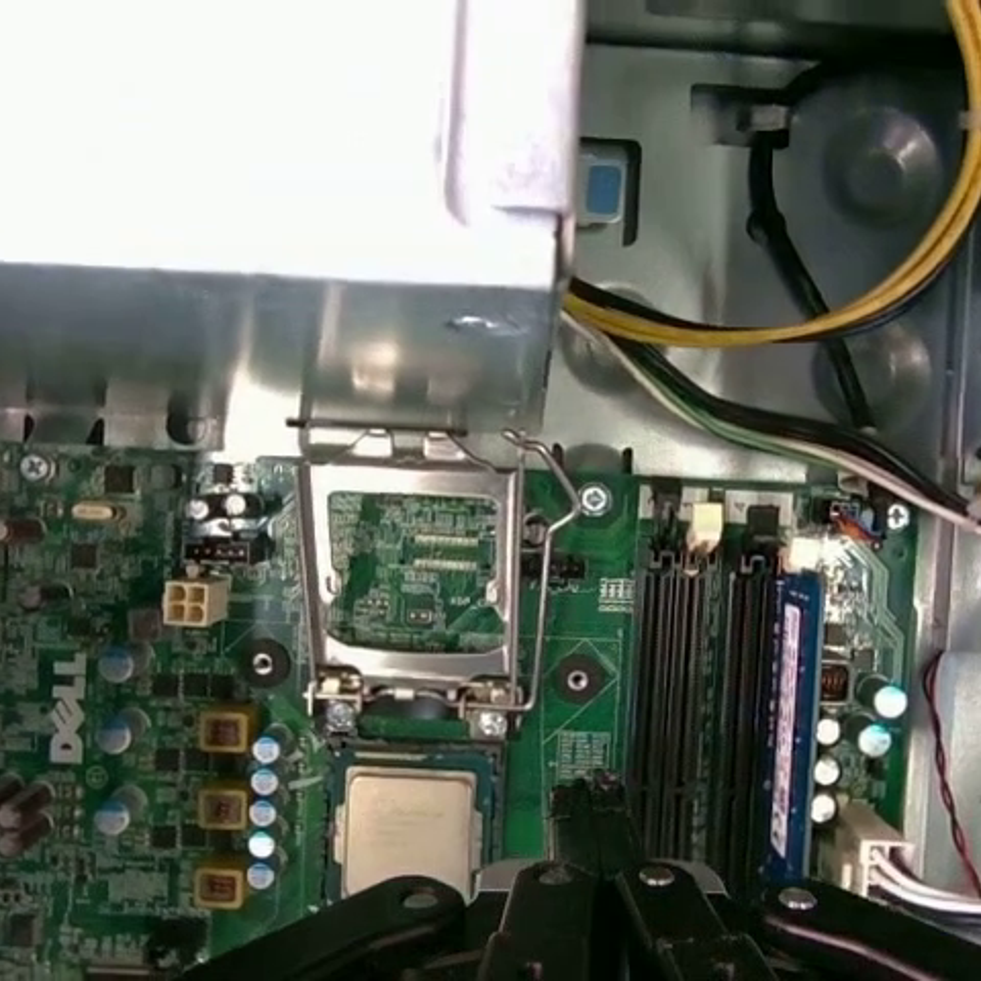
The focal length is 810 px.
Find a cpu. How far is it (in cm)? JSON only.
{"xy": [411, 834], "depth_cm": 18.9}
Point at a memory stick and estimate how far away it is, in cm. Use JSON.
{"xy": [800, 697], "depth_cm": 16.8}
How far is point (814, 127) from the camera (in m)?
0.20
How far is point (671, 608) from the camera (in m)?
0.19
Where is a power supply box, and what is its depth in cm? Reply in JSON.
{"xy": [199, 144], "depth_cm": 5.1}
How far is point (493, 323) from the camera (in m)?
0.07
